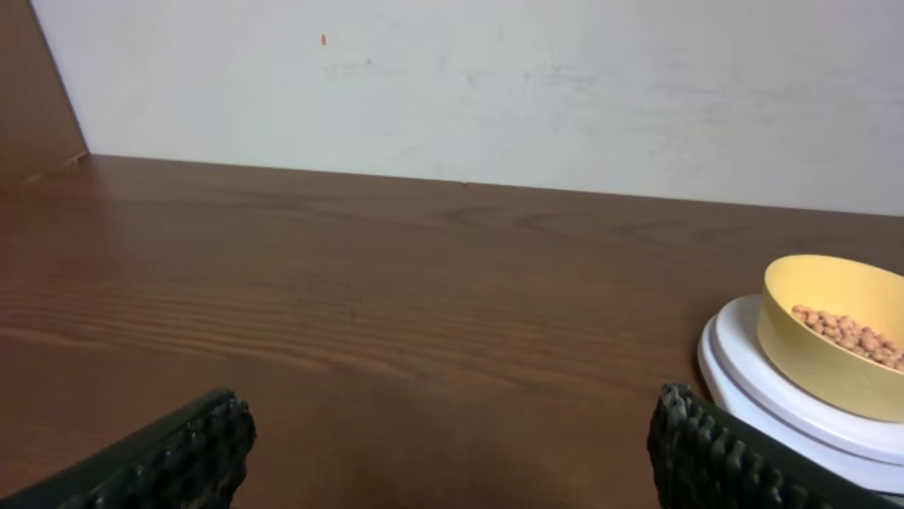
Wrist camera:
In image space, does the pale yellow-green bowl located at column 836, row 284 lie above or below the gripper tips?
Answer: Above
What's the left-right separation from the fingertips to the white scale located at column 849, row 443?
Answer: 22.3 centimetres to the right
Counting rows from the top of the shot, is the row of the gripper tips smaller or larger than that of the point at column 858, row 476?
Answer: Smaller
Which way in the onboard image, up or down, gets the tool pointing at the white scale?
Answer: Down
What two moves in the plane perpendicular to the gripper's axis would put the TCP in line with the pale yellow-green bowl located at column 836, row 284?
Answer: 27.4 centimetres to the right / 9.0 centimetres down
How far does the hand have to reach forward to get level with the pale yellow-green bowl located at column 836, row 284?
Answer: 21.4 centimetres
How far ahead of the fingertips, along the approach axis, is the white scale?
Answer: 11.4 centimetres
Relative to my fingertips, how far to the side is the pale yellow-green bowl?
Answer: 27.4 centimetres to the right
